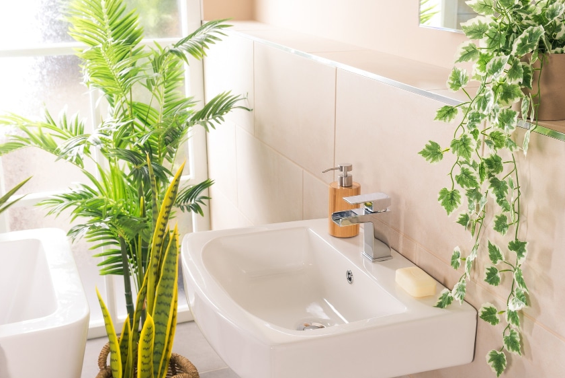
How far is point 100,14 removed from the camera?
8.62 feet

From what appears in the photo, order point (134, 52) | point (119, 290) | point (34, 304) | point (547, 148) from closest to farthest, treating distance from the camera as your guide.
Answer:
point (547, 148) < point (34, 304) < point (134, 52) < point (119, 290)

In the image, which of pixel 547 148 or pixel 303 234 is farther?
pixel 303 234

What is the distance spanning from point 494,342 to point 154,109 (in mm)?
1846

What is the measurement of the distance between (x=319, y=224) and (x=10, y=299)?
113 centimetres

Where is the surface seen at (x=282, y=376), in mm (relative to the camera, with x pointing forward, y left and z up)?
(1280, 0, -349)

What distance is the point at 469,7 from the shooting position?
63.9 inches

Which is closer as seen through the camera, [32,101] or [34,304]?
[34,304]

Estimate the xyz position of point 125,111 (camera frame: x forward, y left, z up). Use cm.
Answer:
(275, 63, 31)

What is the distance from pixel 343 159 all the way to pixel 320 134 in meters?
0.16

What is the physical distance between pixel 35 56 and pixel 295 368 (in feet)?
6.99

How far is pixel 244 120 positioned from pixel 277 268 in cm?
101

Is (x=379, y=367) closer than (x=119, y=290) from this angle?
Yes

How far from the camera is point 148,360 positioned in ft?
6.77

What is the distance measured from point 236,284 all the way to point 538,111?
899mm

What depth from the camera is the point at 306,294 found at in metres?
1.83

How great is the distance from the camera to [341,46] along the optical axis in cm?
225

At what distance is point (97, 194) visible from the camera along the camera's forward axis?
9.35 feet

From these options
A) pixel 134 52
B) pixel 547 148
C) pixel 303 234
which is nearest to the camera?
pixel 547 148

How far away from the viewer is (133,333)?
2.21 m

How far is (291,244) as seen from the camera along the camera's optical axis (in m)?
1.85

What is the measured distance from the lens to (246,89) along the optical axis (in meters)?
2.64

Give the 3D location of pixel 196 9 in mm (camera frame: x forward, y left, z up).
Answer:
(3069, 386, 806)
